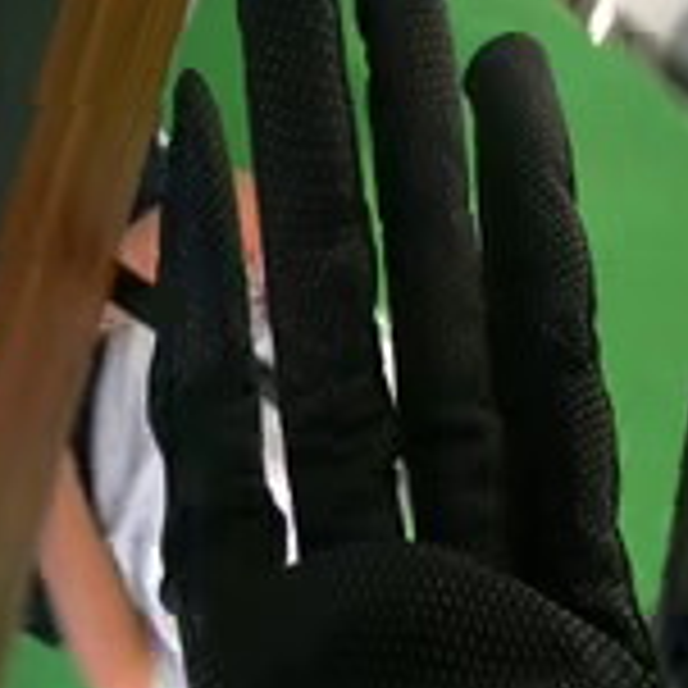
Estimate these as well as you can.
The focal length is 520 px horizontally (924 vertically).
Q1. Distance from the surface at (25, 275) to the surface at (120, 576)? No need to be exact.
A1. 37 cm

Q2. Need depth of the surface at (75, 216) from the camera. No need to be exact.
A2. 37 cm

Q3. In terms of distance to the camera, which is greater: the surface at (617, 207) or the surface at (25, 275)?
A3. The surface at (617, 207)

